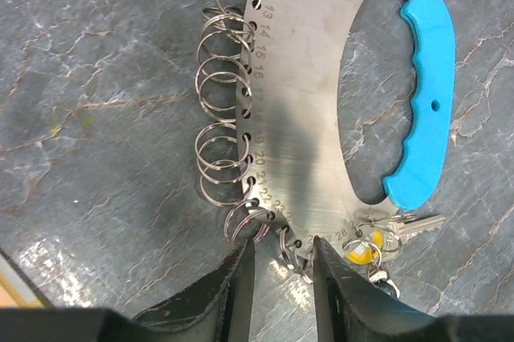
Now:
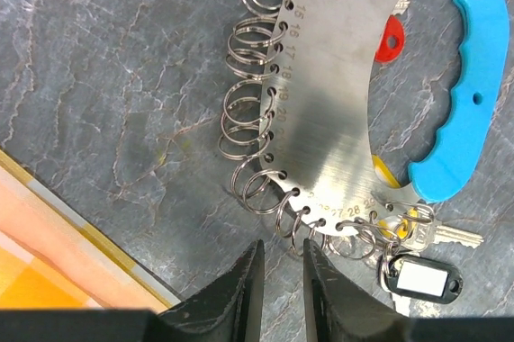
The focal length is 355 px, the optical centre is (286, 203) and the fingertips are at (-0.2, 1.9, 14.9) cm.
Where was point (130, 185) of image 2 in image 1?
[7, 151]
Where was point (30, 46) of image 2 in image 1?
out of view
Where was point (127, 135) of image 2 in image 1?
[17, 94]
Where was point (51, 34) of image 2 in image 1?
out of view
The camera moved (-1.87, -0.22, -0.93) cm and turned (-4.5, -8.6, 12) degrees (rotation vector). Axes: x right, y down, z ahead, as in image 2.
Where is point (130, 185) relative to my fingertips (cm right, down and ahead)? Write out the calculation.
In image 1: (7, 151)
Lens distortion: small
Without the rotation = (7, 151) rotated by (4.5, 8.6, -12) degrees = (76, 178)
Shift in x = 76 − 130 = -54 px
Pixels from centre = 76 − 286 = -210 px
Depth = (focal length × move right − pixels from centre × move ahead) ÷ shift = (355 × (-1.87) − (-210) × (-0.93)) ÷ (-54) = (-663.85 − 195.3) ÷ (-54) = -859.15 ÷ (-54) = 15.9 cm
Right of the camera = (x − centre x) × depth ÷ focal length = (130 − 286) × 15.9 ÷ 355 = -7.0 cm
Down from the camera = (y − centre y) × depth ÷ focal length = (185 − 203) × 15.9 ÷ 355 = -0.8 cm
Offset = (right, down, depth) − fingertips = (-7.0, -0.8, 15.9) − (-0.2, 1.9, 14.9) = (-6.8, -2.7, 1.0) cm
Between the fingers? no
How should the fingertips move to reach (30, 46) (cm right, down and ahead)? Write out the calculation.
In image 1: out of view, so can't triangulate
Depth ≈ 13.8 cm
Right of the camera ≈ -10.1 cm
Down from the camera ≈ -6.2 cm
Offset = (right, down, depth) − fingertips = (-10.1, -6.2, 13.8) − (-0.2, 1.9, 14.9) = (-9.9, -8.1, -1.1) cm
Between the fingers? no
